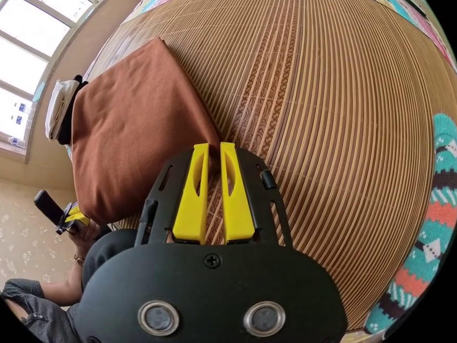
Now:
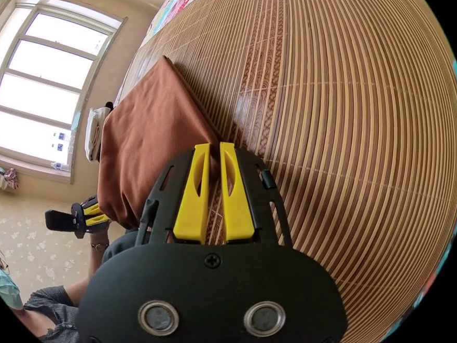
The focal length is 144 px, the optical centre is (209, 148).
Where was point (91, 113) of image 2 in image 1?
[57, 86]
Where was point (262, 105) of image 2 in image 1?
[266, 113]
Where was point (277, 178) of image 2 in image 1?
[277, 181]
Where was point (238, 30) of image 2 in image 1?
[246, 33]
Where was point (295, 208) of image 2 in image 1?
[290, 209]
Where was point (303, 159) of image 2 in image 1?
[301, 168]
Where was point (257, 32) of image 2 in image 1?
[266, 42]
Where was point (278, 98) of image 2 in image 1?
[283, 112]
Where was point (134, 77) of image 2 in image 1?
[111, 52]
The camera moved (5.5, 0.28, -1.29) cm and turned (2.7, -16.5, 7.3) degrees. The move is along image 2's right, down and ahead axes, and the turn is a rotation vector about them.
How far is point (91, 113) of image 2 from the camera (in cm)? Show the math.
Same point in image 1: (57, 86)
Lens distortion: too large to triangulate
Depth: about 72.7 cm
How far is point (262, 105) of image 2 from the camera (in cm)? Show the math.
Same point in image 1: (266, 113)
Lens distortion: small
With the camera's turn undone = (266, 113) rotated by (-2.7, 16.5, -7.3) degrees = (315, 104)
Disparity in x = 315 - 262 = 53 px
Pixels from centre = 315 - 209 = 106 px
Depth = (focal length * move right - pixels from centre * move ahead) / disparity = (144 * 5.5 - 106 * (-1.29)) / 53 = (792 - (-136.74)) / 53 = 928.74 / 53 = 17.5 cm
